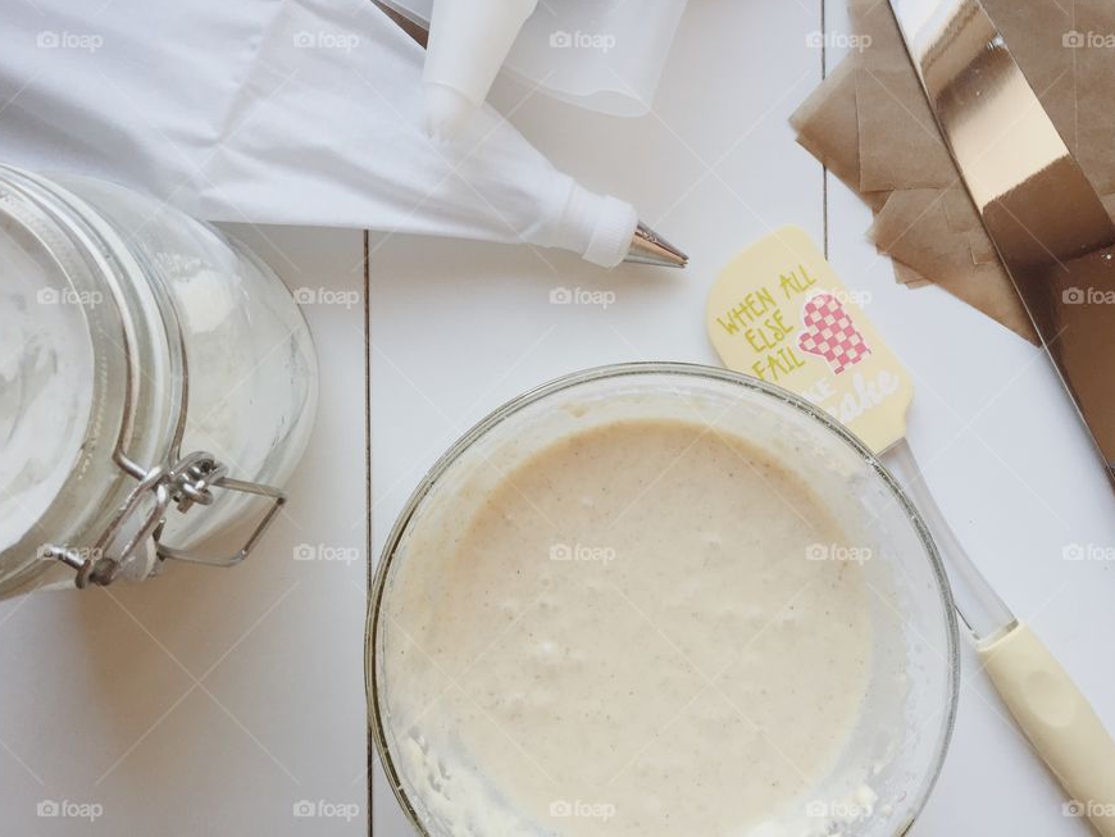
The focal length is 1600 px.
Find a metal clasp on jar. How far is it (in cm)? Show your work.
Pixel: (160, 496)
Edges: (42, 555), (278, 488)
Apparent span = sqrt((278 - 42)**2 + (555 - 488)**2) = 245 px
Real span ~ 6.5 cm
Depth = focal length * real span / apparent span = 1600 * 6.5 / 245 = 42.4 cm
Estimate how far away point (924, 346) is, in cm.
53.1
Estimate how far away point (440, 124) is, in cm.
49.4
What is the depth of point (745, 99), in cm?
53.6
